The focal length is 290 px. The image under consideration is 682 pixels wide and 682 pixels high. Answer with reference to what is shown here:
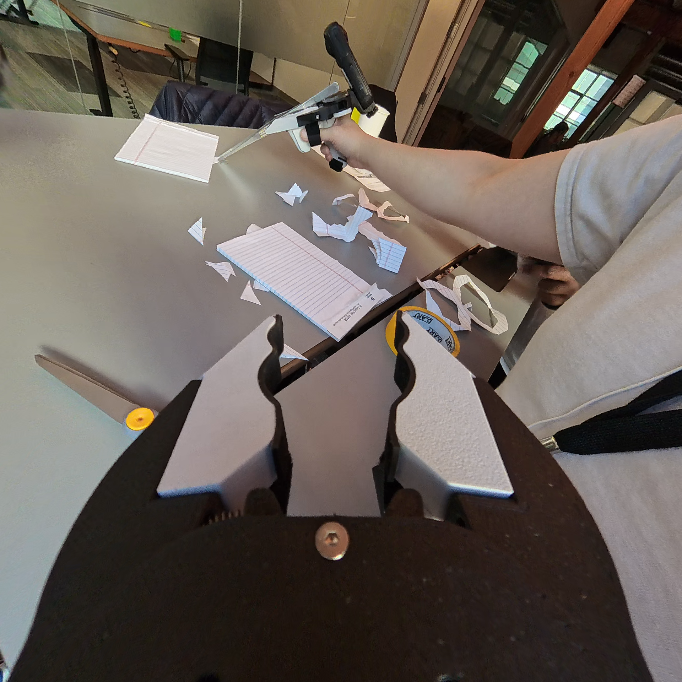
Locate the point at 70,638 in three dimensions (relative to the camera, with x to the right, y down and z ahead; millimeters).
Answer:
(-41, 45, 43)

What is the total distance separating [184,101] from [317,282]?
2.845ft

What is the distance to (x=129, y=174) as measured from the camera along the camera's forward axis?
1.365 feet

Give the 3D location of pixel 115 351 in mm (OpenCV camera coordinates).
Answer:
(-195, 9, 247)

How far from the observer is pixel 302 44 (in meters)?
2.12

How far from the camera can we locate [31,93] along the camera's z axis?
2419 mm

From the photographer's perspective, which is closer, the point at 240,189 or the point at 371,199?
the point at 240,189

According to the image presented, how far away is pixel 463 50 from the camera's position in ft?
11.51

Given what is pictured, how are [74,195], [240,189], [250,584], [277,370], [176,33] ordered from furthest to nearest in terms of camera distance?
[176,33] > [240,189] > [74,195] > [277,370] > [250,584]

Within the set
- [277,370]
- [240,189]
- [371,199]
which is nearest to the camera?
[277,370]

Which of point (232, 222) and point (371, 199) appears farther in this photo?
point (371, 199)

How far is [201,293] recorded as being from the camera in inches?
12.59

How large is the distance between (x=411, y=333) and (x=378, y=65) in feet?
12.30

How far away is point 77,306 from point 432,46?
15.042ft

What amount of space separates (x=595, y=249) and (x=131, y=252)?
531mm

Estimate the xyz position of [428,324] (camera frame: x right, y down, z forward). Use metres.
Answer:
(0.125, -0.024, 0.410)

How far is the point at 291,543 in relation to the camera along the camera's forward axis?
5.0 cm

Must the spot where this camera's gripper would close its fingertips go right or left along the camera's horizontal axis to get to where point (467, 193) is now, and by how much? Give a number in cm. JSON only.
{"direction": "right", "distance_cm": 18.6}

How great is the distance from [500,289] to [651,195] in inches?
12.27

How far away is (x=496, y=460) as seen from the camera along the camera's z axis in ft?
0.22

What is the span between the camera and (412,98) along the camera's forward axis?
355.0 centimetres

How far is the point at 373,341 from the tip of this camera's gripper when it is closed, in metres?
0.22

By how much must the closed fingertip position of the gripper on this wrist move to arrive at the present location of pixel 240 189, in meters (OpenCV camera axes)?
(-0.174, -0.248, 0.343)

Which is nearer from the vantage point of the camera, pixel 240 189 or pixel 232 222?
pixel 232 222

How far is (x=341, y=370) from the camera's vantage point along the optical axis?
1.039ft

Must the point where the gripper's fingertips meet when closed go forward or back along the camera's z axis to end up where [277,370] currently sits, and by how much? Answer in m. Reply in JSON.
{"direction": "back", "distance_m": 0.046}

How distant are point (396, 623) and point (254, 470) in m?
0.04
